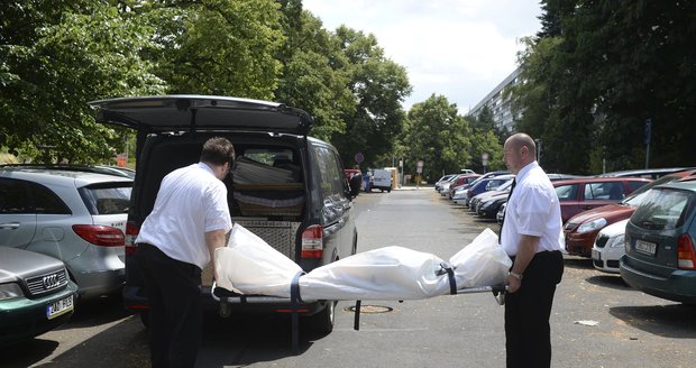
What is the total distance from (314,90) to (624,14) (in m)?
17.0

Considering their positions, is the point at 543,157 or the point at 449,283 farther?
the point at 543,157

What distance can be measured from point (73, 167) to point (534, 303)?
22.2ft

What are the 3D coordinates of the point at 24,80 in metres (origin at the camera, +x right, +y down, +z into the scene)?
(-5.08, -1.63, 10.32)

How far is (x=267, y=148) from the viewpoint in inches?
278

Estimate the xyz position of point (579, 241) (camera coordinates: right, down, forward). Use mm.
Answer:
(4018, 1002, 11406)

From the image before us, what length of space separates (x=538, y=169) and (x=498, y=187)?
2264 centimetres

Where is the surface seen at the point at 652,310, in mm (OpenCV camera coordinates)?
(3799, 1574, 8203)

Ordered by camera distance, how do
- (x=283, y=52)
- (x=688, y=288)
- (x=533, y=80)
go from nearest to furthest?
(x=688, y=288)
(x=283, y=52)
(x=533, y=80)

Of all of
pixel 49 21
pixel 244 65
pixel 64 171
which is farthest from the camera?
pixel 244 65

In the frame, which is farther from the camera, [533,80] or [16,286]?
[533,80]

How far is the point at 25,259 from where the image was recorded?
19.5ft

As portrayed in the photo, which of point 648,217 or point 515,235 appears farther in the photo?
point 648,217

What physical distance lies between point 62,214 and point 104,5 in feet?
19.7

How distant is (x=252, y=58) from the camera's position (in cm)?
2520

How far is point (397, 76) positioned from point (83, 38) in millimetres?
49164

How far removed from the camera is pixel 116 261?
7273 mm

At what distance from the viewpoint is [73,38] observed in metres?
10.4

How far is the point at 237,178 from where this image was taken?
23.1ft

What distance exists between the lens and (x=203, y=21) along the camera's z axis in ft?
76.6

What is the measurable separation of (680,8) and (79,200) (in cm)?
2288

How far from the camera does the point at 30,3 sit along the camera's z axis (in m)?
10.9

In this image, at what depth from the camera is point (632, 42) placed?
24797 millimetres
